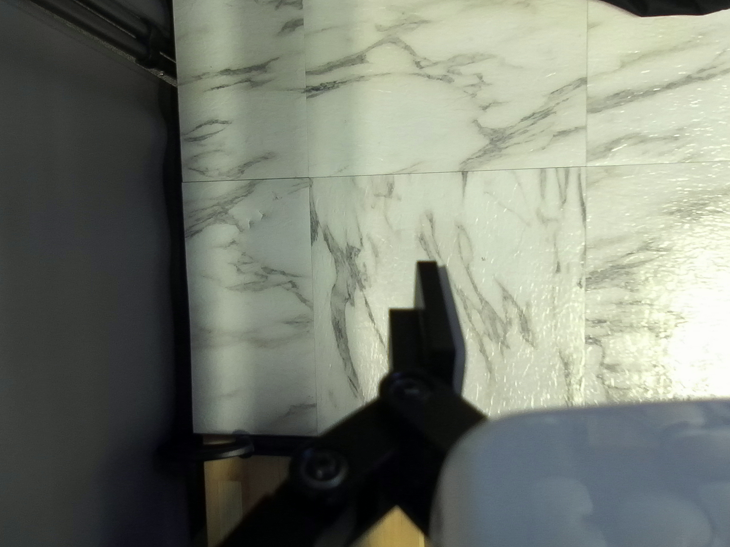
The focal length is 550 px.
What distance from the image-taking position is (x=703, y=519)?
0.061m

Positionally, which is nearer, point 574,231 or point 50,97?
point 50,97

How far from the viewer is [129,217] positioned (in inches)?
23.70

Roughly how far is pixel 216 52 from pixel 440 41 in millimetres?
259

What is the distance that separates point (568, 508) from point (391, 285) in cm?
57.1

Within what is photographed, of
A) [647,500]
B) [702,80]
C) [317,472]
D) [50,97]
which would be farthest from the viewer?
[702,80]

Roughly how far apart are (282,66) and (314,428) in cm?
42.8

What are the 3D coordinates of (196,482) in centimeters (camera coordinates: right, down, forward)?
(-21.7, 27.1, 70.3)

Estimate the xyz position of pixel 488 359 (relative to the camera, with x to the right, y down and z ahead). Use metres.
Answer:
(0.142, 0.099, 0.623)

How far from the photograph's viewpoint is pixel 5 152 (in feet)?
1.443

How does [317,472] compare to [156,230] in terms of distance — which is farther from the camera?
[156,230]

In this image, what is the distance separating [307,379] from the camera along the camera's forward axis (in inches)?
25.80

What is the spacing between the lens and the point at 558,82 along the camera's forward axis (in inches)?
23.35

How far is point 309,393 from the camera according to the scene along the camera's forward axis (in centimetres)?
65.6

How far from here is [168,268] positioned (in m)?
0.671

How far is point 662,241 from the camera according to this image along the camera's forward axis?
1.925ft

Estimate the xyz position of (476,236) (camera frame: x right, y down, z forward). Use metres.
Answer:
(0.126, -0.041, 0.616)

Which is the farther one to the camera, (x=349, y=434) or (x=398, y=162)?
(x=398, y=162)

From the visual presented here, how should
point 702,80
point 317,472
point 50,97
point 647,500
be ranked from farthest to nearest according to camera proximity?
point 702,80
point 50,97
point 317,472
point 647,500

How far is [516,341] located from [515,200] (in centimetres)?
15.8

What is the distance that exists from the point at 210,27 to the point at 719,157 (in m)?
0.579

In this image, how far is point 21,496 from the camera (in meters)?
0.449

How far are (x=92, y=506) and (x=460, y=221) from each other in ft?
1.584
